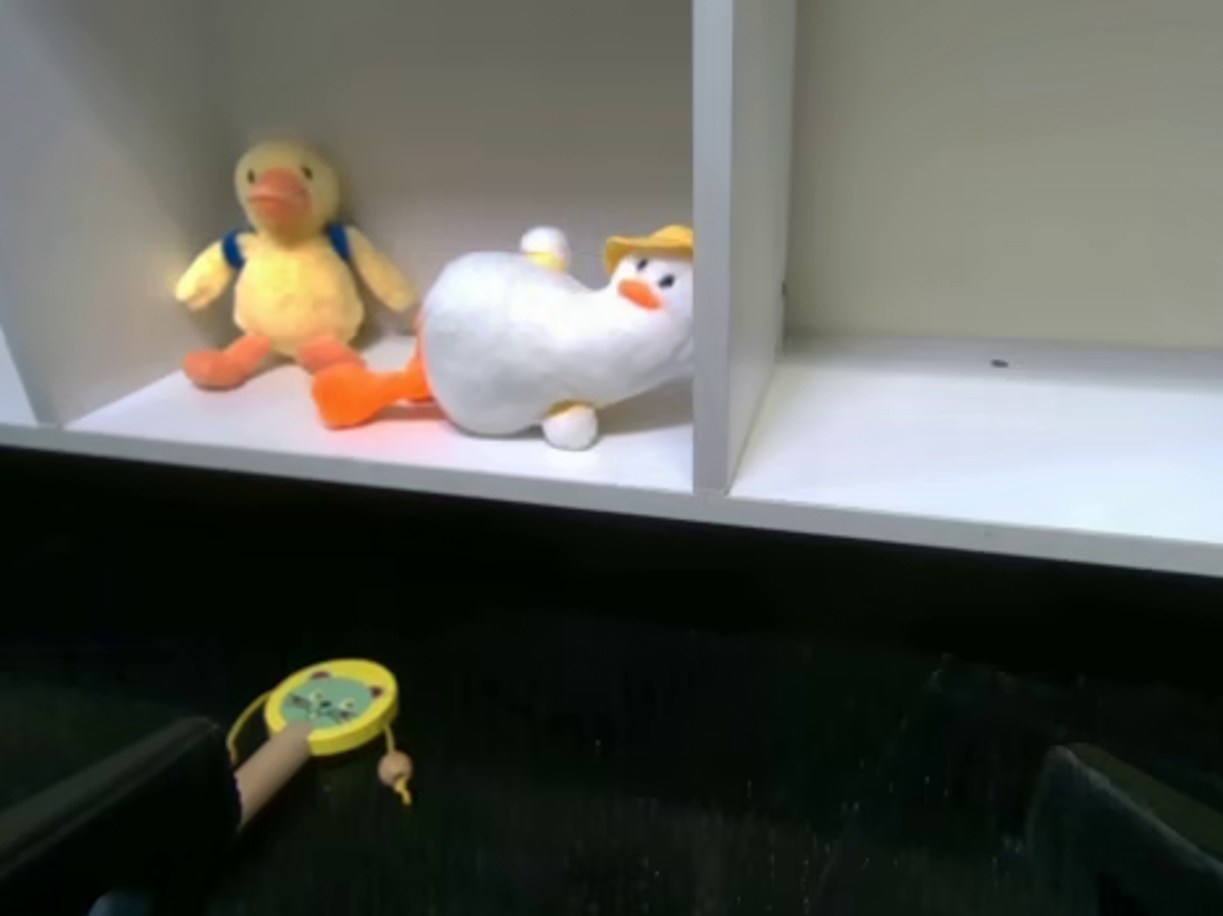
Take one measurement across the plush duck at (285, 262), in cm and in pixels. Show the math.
Real span ≈ 11.3 cm
Opposite edges: (263, 146), (305, 367)
Span in pixels = sqrt((305 - 263)^2 + (367 - 146)^2) = 225 px
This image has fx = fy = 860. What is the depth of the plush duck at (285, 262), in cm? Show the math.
Distance = focal length * real span / span in pixels = 860 * 11.3 / 225 = 43.2 cm
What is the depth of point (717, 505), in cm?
32.3
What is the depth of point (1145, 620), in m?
0.386
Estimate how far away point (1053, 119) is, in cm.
41.3
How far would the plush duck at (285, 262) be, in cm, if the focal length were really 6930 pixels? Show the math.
Distance = focal length * real span / span in pixels = 6930 * 11.3 / 225 = 348.0 cm
